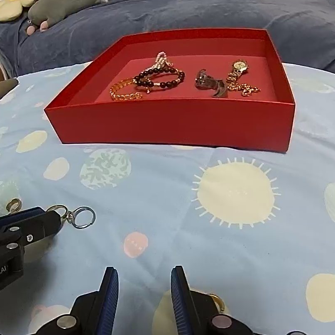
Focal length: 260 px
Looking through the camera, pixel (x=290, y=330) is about 0.113 metres away.
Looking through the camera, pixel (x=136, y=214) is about 0.190 metres away.
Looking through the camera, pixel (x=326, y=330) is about 0.107 metres away.
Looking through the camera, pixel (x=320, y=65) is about 0.633 metres away.
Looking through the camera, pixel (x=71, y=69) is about 0.452 metres away.
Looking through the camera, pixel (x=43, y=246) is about 0.180 metres away.
